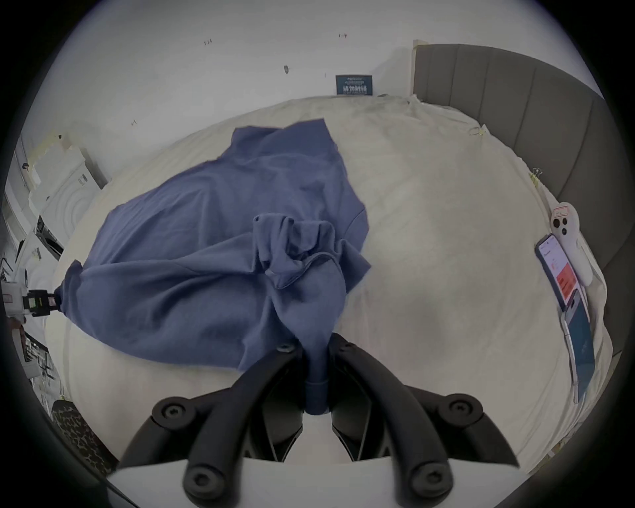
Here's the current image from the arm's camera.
Where along the depth axis is the spot at pixel (x=220, y=180), counting from the camera in metres? Format: JSON
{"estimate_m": 0.251}
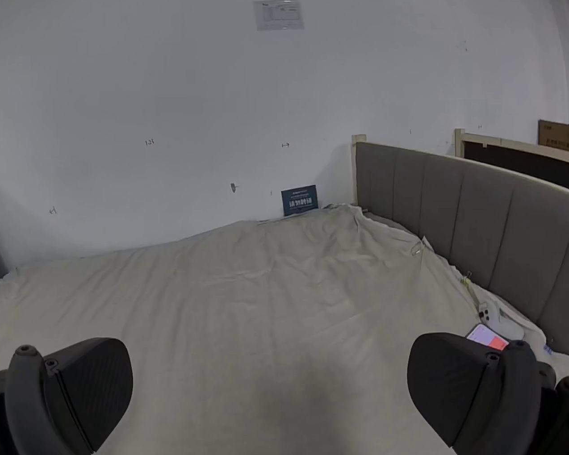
Where along the depth axis is the spot at pixel (x=412, y=109), counting from the camera in metres? Format: JSON
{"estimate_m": 1.219}
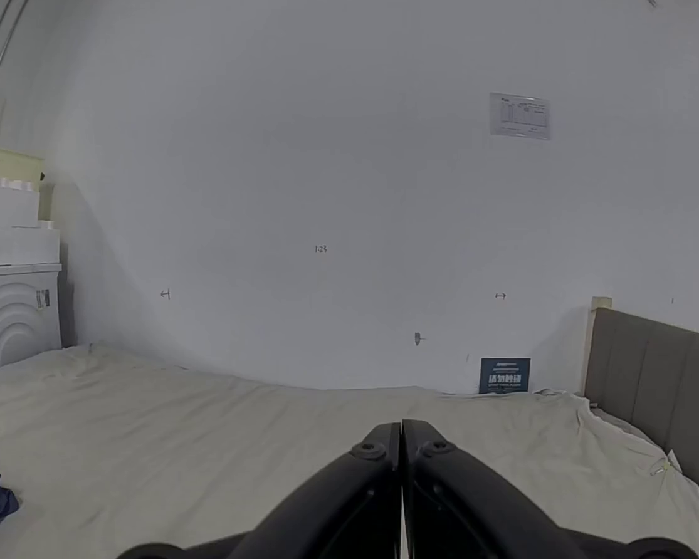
Where along the depth axis is the spot at pixel (x=414, y=271), counting from the camera in metres? Format: JSON
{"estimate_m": 1.156}
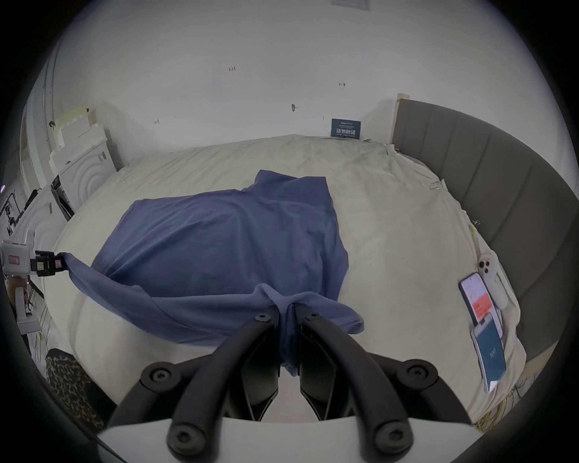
Where along the depth axis is the spot at pixel (x=385, y=196), counting from the camera in metres? Format: JSON
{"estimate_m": 0.400}
